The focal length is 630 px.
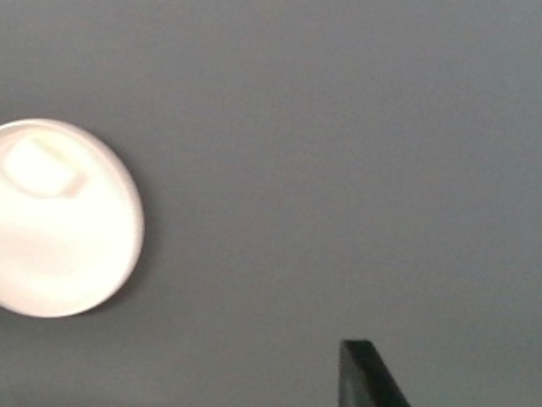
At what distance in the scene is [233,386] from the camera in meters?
0.65

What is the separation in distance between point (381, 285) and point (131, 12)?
348 mm

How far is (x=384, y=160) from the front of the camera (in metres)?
0.59

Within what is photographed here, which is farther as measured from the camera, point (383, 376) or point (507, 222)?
point (507, 222)

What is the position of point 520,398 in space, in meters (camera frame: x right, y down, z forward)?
(0.232, 0.181, 0.650)

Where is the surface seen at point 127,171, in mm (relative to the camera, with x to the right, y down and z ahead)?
(-138, -31, 597)

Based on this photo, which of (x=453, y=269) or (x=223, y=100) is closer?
(x=223, y=100)

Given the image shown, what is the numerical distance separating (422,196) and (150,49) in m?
0.28

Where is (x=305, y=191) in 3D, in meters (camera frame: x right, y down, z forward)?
(0.030, -0.012, 0.600)

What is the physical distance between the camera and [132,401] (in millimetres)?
662

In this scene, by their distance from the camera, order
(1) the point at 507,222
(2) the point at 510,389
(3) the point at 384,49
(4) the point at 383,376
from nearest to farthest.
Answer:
(4) the point at 383,376
(3) the point at 384,49
(1) the point at 507,222
(2) the point at 510,389

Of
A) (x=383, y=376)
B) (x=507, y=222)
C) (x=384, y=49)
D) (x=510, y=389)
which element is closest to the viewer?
(x=383, y=376)

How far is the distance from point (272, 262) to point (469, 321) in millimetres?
190

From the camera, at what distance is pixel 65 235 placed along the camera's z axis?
2.012 feet

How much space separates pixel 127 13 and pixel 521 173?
15.09 inches

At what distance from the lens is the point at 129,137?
1.936ft

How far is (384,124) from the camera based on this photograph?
583 mm

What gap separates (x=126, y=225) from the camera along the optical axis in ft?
1.93

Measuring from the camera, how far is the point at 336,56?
1.861 ft

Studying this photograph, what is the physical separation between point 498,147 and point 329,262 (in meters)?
0.18

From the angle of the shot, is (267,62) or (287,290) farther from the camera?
(287,290)

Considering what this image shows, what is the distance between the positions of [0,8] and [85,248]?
24.8cm

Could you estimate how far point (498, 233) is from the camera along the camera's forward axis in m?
0.61
